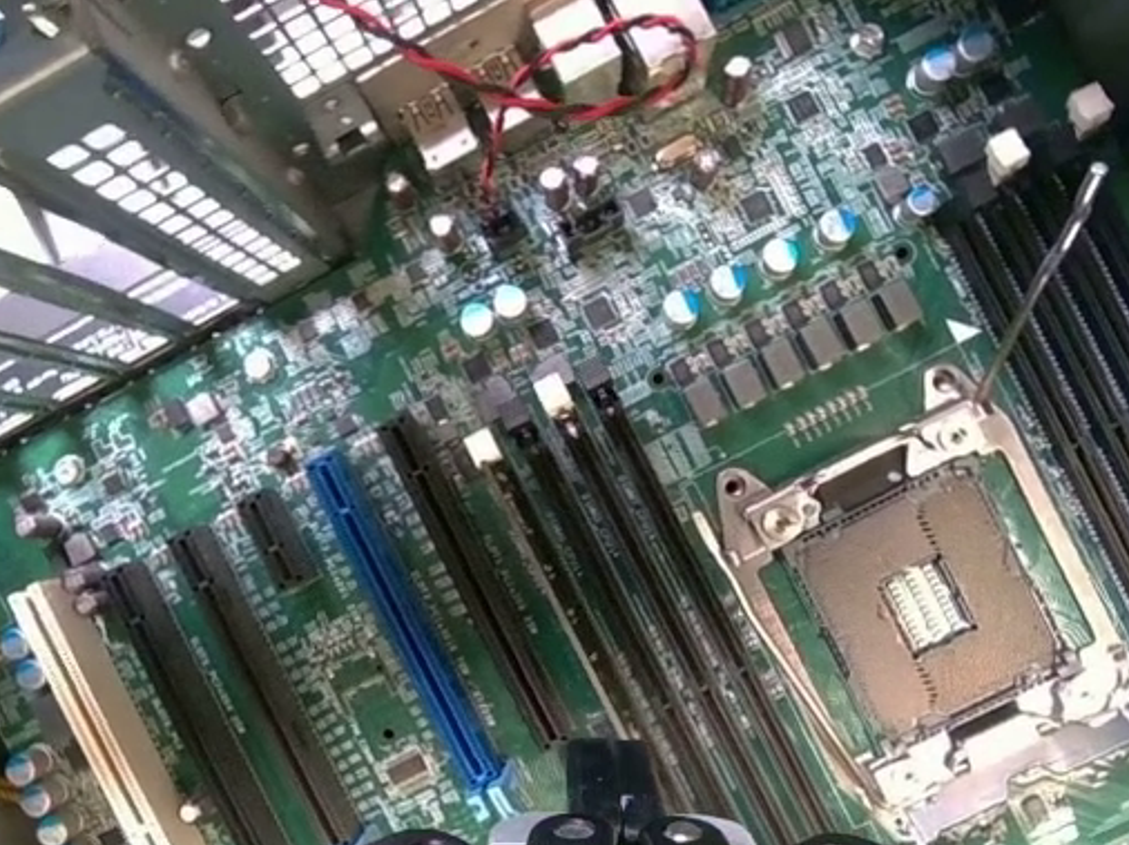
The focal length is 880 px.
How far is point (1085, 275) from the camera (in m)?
0.208
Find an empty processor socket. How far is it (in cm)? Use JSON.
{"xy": [922, 609], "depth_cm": 21.4}
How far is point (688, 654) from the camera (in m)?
0.215
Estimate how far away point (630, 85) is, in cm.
20.5
